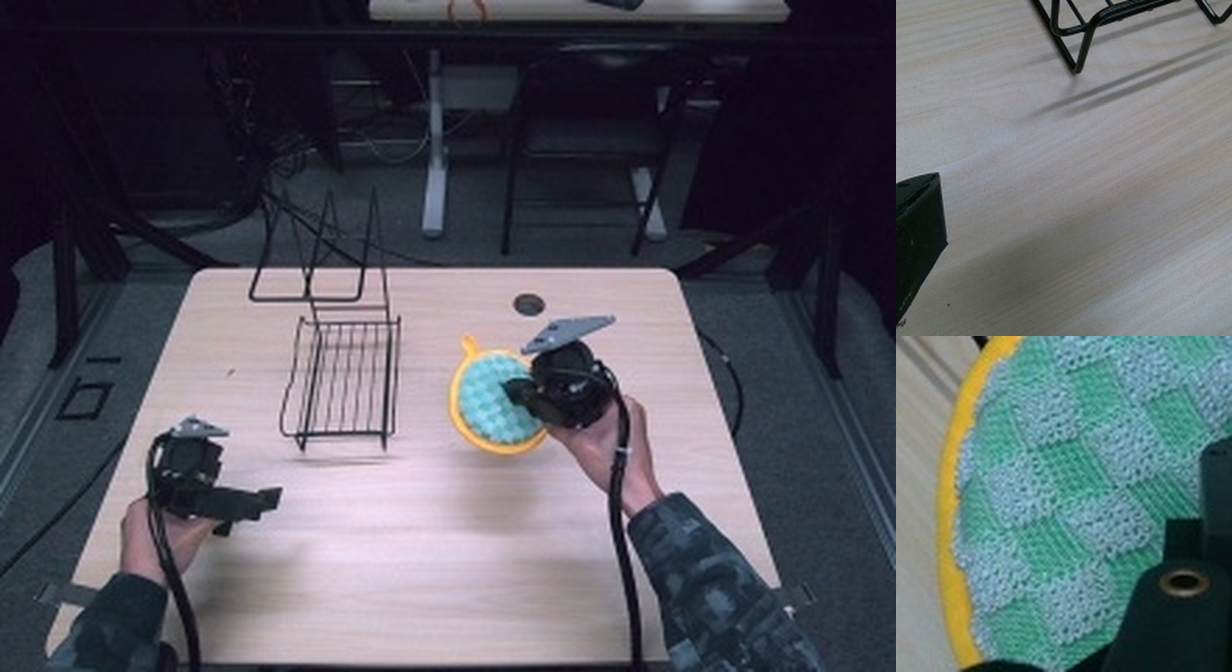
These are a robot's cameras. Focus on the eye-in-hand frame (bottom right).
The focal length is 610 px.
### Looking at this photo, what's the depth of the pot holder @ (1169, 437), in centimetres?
Roughly 13.1 centimetres.

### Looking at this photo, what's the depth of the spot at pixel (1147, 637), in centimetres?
Roughly 6.4 centimetres.

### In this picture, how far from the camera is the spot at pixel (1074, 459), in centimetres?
Roughly 13.5 centimetres.

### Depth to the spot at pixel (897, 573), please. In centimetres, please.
Roughly 26.6 centimetres.

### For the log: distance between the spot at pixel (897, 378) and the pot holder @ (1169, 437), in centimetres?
Roughly 21.1 centimetres.

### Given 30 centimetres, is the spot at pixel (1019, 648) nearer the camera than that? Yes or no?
Yes.

